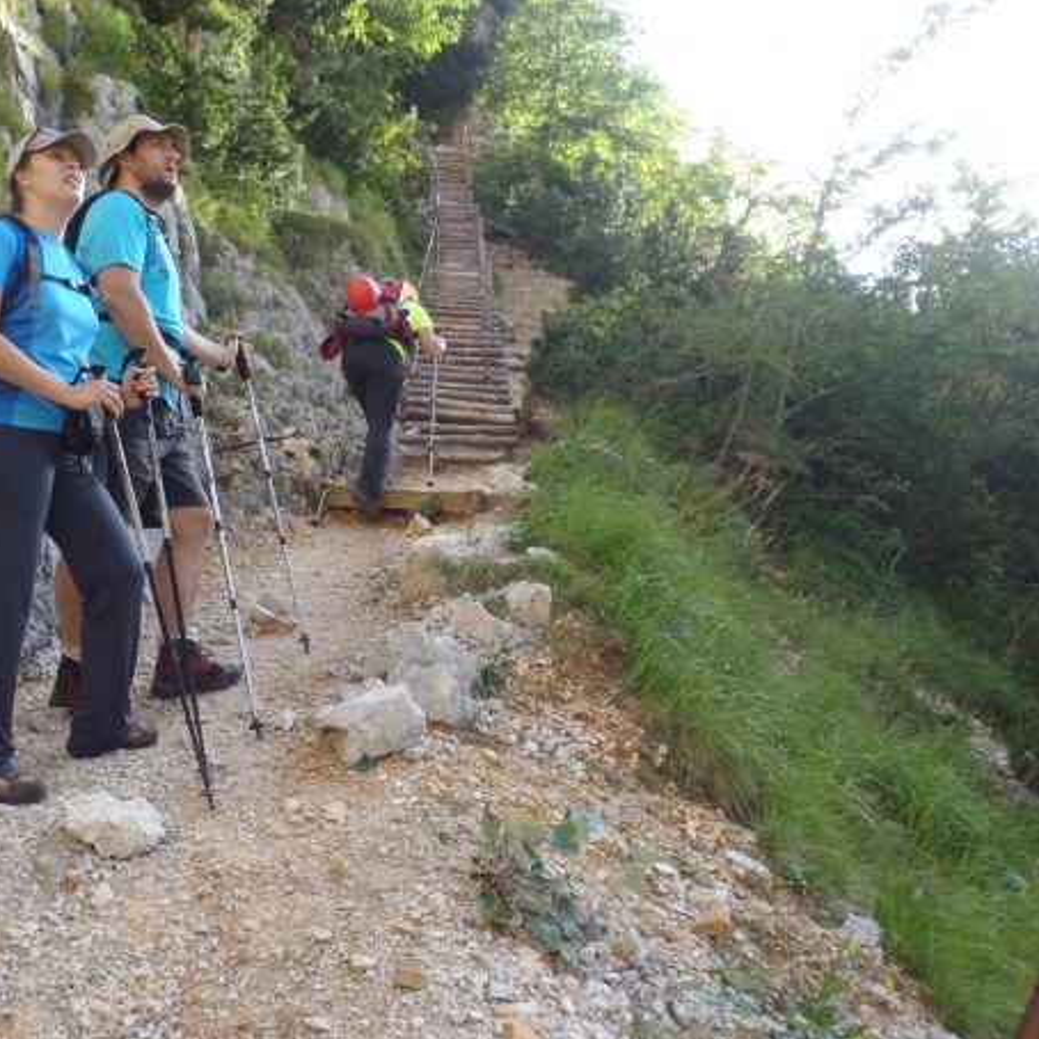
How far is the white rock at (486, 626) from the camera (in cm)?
529.3
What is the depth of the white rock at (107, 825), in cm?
319.9
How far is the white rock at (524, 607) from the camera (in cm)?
547.3
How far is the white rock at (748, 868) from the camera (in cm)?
411.7
